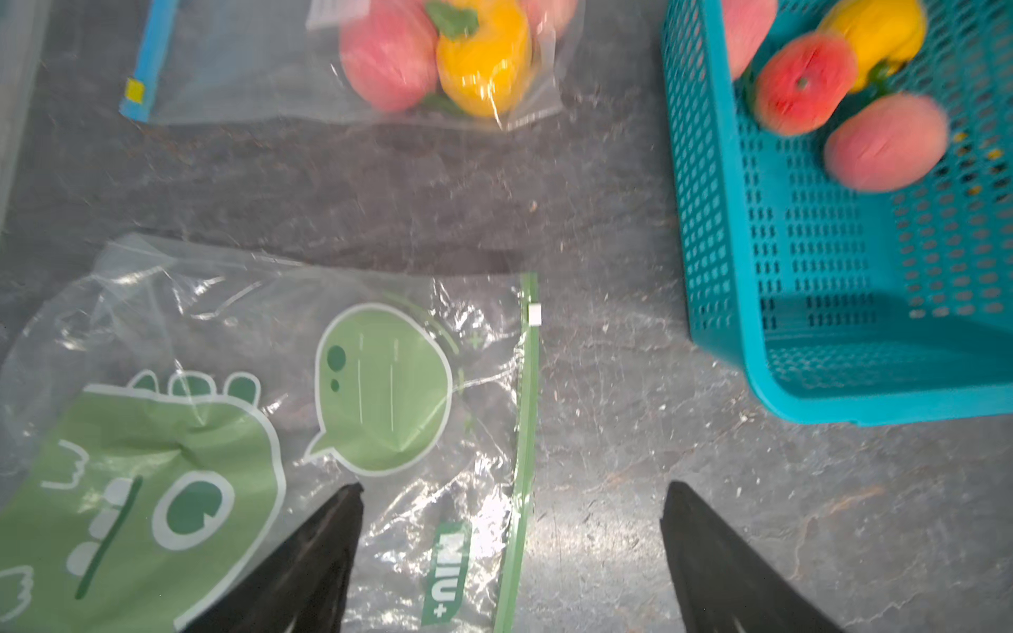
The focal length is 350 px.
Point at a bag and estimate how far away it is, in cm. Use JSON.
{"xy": [219, 383], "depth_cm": 25.4}
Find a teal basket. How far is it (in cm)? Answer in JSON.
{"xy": [849, 293], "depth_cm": 31.8}
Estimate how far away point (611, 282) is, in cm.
29.5
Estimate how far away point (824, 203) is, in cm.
32.5
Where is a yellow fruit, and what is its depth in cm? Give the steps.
Pixel: (483, 62)
Opposite edges: (437, 60), (531, 60)
Apparent size = 531 − 437 = 94 px
Actual size ≈ 6.3 cm
Distance from the camera = focal length × actual size ÷ apparent size = 350 × 6.3 ÷ 94 = 23.5 cm
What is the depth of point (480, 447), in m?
0.263
